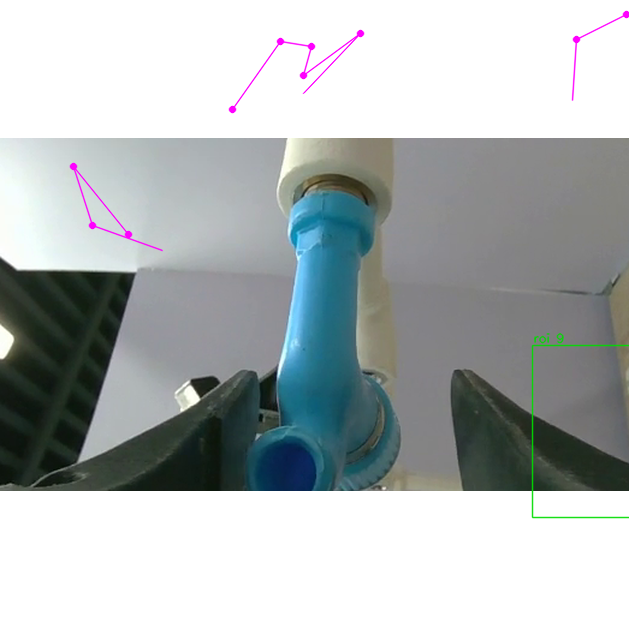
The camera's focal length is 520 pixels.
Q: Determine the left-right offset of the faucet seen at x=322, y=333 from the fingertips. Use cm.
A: 0.9 left
